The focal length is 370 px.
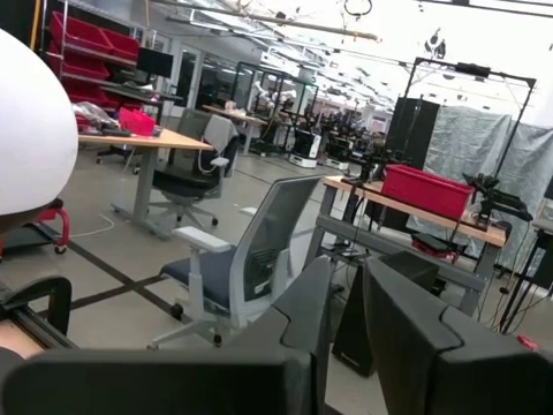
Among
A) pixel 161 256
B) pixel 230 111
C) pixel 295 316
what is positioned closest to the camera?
pixel 295 316

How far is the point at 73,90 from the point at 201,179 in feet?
6.316

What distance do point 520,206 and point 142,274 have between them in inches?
96.46

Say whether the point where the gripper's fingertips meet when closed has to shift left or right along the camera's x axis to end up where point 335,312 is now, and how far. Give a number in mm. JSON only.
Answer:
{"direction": "right", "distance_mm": 370}

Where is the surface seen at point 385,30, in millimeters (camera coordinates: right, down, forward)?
(1443, -2336, 4785)

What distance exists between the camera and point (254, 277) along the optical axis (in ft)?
5.155

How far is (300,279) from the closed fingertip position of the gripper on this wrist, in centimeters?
2.5

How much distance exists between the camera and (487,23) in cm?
417.5

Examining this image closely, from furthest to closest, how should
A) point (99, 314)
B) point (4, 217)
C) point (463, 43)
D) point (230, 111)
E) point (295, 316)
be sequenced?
point (230, 111), point (463, 43), point (99, 314), point (4, 217), point (295, 316)

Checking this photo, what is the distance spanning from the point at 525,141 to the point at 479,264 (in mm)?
1921

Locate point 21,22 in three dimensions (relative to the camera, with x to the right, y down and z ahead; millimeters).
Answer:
(-2141, -1560, 3310)

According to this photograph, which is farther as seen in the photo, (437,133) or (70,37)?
(70,37)

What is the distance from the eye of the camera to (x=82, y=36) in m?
3.963

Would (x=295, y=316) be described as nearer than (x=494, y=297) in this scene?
Yes

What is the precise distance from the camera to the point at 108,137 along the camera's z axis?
7.452 ft

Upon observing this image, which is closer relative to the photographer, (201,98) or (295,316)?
(295,316)

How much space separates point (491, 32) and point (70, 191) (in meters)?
4.809

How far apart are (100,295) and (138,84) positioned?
3.114 meters

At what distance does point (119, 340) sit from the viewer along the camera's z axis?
178.2 centimetres

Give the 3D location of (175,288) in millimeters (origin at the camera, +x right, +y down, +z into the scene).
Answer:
(-608, 496, 2316)

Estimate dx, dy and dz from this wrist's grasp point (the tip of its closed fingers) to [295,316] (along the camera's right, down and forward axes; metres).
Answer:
(-0.016, 0.001, -0.039)

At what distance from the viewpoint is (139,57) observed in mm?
4332

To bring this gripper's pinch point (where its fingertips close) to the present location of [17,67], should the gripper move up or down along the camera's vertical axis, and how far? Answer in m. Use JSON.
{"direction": "up", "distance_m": 0.132}

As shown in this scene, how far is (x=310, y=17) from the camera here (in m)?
5.069

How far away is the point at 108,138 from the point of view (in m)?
2.246

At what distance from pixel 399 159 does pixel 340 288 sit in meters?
1.065

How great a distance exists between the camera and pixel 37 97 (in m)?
0.324
